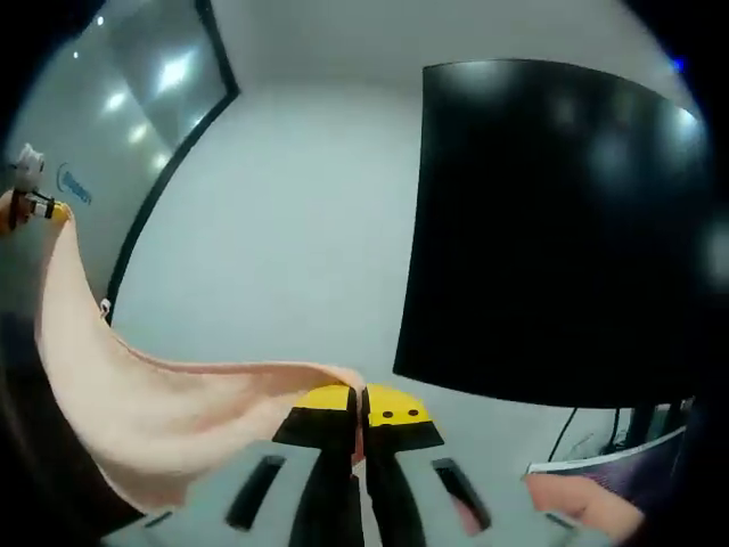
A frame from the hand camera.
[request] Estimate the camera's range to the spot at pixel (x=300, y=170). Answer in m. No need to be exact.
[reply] 0.86 m
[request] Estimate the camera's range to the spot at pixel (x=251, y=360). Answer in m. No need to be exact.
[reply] 0.67 m
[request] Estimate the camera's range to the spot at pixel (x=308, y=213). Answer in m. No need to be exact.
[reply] 0.81 m
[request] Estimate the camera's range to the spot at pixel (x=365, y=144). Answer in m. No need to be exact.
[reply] 0.92 m
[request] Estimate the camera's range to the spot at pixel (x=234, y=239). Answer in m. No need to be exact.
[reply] 0.77 m
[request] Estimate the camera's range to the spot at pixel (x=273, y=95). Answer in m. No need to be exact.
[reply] 1.02 m
